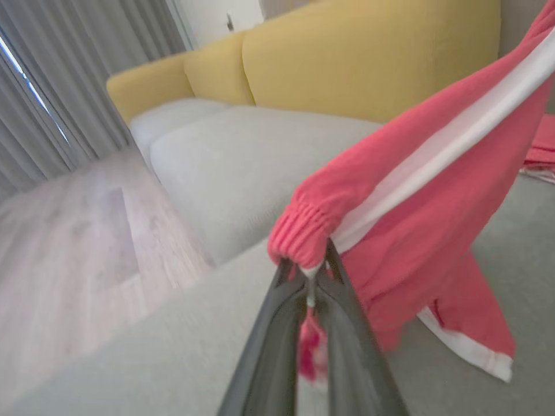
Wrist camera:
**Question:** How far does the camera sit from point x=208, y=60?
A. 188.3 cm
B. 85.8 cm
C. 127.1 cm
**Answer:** A

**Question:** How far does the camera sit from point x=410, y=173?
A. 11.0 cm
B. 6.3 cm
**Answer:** A

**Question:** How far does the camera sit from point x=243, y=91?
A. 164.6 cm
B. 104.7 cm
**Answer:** A

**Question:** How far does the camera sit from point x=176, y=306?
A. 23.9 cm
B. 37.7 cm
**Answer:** B

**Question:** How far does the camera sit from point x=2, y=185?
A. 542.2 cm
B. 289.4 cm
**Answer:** B

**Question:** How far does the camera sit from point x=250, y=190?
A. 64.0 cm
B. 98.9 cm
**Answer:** A

